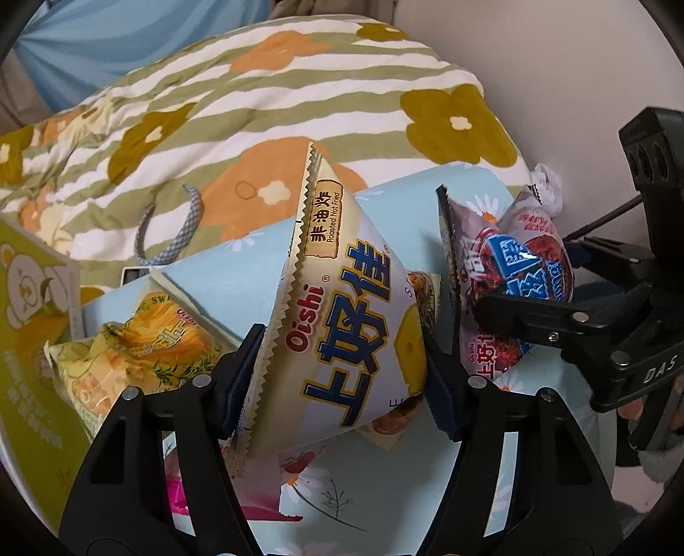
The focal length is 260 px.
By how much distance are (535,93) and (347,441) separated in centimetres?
87.9

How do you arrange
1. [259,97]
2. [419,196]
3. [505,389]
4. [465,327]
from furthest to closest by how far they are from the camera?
1. [259,97]
2. [419,196]
3. [505,389]
4. [465,327]

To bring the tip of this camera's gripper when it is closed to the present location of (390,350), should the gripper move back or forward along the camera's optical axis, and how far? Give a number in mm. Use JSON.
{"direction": "back", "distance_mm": 47}

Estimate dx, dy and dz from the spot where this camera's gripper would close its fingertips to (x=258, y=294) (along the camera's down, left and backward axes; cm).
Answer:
(-1.4, 5.5, -3.9)

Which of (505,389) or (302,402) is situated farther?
(505,389)

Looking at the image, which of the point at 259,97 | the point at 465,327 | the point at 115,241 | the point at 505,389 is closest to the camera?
the point at 465,327

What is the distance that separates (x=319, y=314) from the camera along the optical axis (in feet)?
0.26

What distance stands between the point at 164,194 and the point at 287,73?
1.343ft

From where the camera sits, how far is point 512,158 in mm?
449

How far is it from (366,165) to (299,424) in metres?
0.43

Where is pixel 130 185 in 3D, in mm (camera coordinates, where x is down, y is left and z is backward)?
(-149, 407, -373)

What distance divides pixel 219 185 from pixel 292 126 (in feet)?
0.63

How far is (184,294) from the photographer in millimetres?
167

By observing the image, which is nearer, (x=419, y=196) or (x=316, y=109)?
(x=419, y=196)

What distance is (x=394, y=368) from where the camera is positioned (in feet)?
0.27

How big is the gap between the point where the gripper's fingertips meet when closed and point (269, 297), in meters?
0.06

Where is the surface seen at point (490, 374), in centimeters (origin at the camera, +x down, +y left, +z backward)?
(5.7, -7.7, -10.9)

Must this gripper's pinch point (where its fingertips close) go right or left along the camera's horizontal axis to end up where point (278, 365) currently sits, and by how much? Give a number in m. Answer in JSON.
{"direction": "left", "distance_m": 0.018}

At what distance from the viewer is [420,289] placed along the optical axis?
119 millimetres

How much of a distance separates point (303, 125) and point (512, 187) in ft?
1.45

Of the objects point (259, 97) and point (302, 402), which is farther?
point (259, 97)

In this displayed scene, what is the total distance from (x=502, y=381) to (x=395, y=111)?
0.53 m

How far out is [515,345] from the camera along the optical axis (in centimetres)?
10.5

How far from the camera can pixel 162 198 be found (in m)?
0.40

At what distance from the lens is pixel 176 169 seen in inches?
16.06

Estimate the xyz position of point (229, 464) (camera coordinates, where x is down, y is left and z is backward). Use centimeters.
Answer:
(6.7, 3.7, -6.2)

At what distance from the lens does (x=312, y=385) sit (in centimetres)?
7.4
